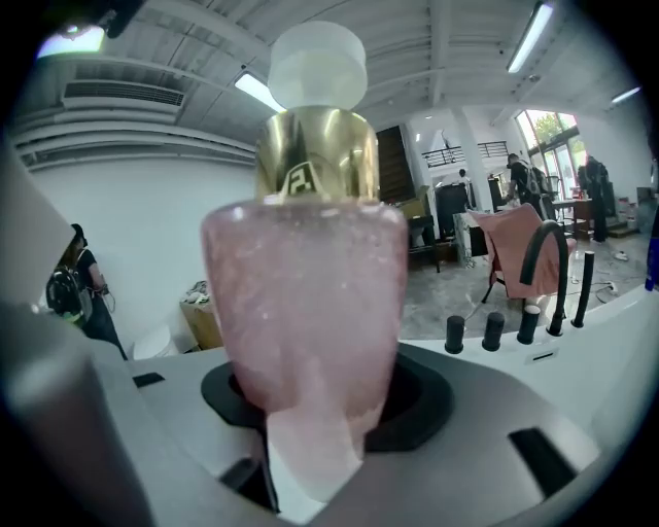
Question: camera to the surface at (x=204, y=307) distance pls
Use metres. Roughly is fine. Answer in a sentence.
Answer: The estimated depth of the surface at (x=204, y=307) from the camera is 1.00 metres.

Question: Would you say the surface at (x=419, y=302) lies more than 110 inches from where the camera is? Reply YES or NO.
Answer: NO

